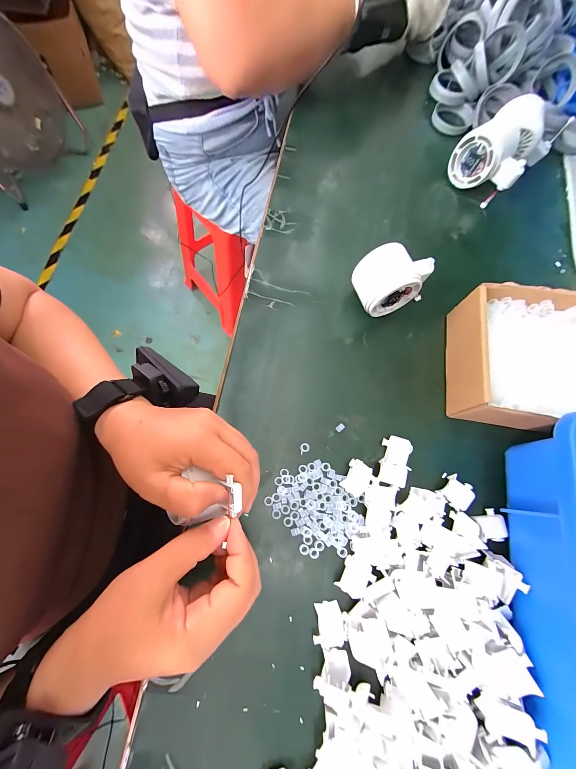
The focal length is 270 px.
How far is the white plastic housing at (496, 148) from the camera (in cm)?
35.8
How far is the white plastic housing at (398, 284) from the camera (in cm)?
30.2
